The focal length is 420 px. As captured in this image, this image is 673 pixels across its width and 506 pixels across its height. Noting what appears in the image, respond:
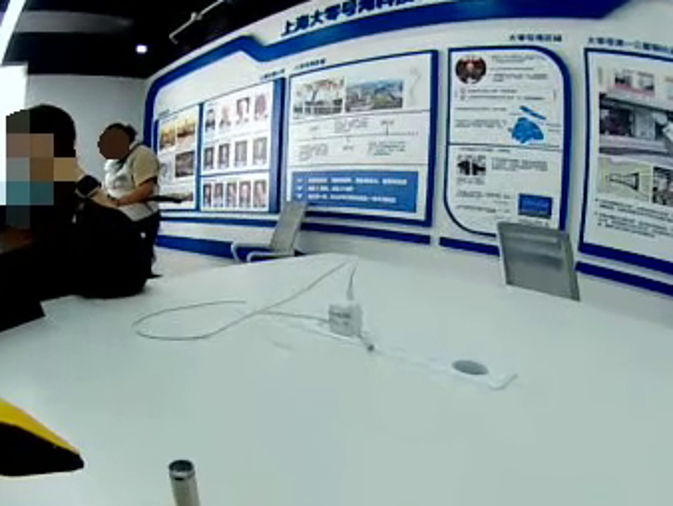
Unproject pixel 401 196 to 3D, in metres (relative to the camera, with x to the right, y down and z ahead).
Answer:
(0.379, -0.344, 2.462)

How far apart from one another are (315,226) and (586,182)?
1.771 meters

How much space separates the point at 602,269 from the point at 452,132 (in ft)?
3.500

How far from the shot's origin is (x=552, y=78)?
181.8 centimetres

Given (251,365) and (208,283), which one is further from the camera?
(208,283)

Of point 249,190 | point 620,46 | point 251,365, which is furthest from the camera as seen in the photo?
point 249,190

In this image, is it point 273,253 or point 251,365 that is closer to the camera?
point 251,365

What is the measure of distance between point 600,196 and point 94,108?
4.723 metres

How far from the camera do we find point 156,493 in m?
0.201

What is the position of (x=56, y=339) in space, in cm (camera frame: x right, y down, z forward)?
(-37.1, 9.5, 45.8)

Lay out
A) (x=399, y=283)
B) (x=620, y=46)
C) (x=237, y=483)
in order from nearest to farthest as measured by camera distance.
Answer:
(x=237, y=483) < (x=399, y=283) < (x=620, y=46)

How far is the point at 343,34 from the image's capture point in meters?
2.613

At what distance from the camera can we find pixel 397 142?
96.21 inches

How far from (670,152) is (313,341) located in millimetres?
1963

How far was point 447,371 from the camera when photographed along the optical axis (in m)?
0.416

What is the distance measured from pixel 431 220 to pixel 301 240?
103.2 cm

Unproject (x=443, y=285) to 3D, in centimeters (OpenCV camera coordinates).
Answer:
(23.2, 6.7, 89.5)

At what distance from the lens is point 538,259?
1382 millimetres

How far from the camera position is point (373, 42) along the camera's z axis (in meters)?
2.471

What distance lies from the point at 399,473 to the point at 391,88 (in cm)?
249.6

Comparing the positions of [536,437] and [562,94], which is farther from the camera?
[562,94]

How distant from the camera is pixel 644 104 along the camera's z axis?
152.7cm

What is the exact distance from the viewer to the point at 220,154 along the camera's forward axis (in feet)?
11.615
